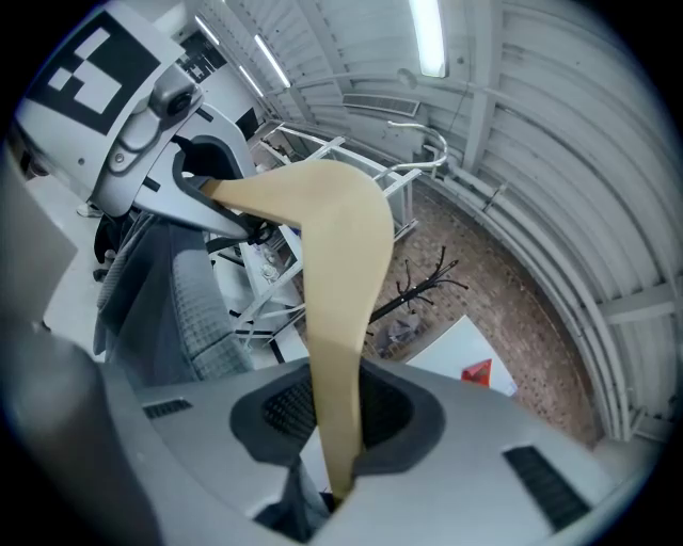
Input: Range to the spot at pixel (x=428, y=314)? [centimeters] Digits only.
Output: 125.8
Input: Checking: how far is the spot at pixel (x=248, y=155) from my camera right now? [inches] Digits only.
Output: 4.3
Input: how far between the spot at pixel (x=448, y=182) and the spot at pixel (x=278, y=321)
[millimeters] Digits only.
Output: 2253
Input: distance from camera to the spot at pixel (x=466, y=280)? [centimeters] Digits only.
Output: 121.7
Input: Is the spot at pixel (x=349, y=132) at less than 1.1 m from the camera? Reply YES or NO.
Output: NO
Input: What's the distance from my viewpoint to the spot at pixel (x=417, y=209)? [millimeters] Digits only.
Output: 1565
